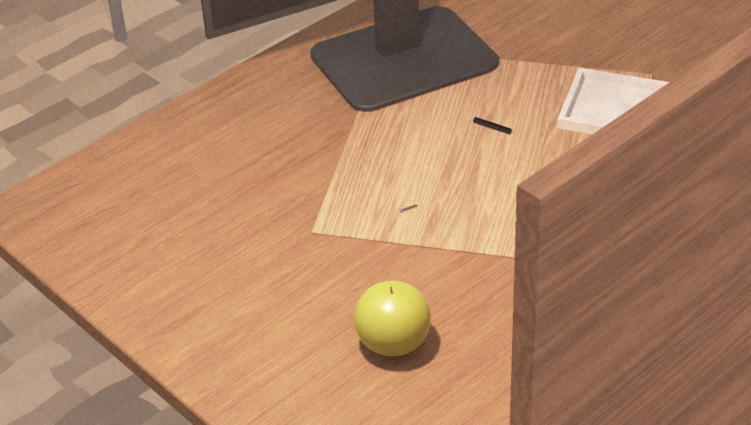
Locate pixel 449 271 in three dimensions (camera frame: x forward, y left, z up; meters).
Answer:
(1.720, -0.085, -0.068)

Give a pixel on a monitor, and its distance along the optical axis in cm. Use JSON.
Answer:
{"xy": [376, 50], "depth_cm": 203.8}

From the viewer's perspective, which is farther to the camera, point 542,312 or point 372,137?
point 372,137

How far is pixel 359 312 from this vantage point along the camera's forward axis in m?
1.593

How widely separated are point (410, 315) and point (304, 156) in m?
0.384

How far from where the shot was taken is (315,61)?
6.662 ft

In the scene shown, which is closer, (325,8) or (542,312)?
(542,312)

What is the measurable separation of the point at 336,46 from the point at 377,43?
6.0cm

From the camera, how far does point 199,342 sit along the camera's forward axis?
5.410 ft

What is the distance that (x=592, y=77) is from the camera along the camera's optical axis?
1977 mm

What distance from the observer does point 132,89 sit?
323.1cm

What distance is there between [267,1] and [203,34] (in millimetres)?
1536

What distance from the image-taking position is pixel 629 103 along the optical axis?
1.939 metres

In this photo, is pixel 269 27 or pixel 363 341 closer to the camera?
pixel 363 341

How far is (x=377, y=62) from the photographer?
79.44 inches

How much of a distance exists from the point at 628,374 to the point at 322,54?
3.272 ft

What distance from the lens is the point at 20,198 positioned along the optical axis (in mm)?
1848

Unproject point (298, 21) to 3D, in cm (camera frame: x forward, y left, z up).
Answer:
(340.6, 17.4, 43.4)
